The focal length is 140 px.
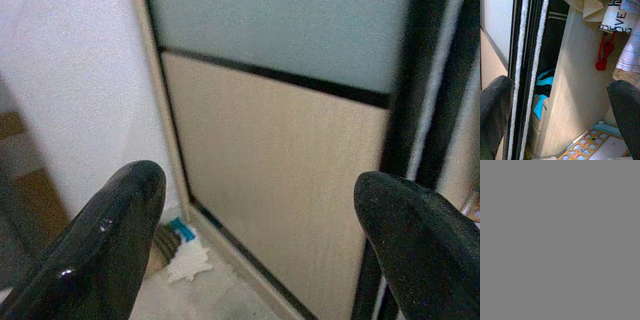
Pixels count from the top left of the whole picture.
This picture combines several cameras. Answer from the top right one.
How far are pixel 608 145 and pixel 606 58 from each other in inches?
14.37

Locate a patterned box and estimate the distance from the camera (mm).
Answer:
[585,149], 616 mm

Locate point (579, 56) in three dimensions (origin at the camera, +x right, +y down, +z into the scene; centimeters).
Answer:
(6.0, -7.2, 45.1)

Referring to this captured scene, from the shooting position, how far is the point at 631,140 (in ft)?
0.26

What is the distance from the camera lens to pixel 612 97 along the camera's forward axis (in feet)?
0.33

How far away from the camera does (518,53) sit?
0.32 meters

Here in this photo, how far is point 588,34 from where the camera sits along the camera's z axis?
16.69 inches

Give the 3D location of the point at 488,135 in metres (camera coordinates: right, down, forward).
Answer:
(-0.031, 0.024, 0.060)

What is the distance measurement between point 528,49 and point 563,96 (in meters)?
0.24

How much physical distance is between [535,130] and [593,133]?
29.7 cm

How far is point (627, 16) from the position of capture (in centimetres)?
21.1

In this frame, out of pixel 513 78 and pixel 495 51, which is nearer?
pixel 513 78

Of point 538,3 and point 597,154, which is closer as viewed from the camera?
point 538,3

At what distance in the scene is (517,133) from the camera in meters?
0.43

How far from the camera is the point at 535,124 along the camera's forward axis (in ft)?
1.89

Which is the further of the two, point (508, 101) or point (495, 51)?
point (495, 51)

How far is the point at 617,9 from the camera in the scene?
0.733 ft

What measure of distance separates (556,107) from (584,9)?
31.6cm
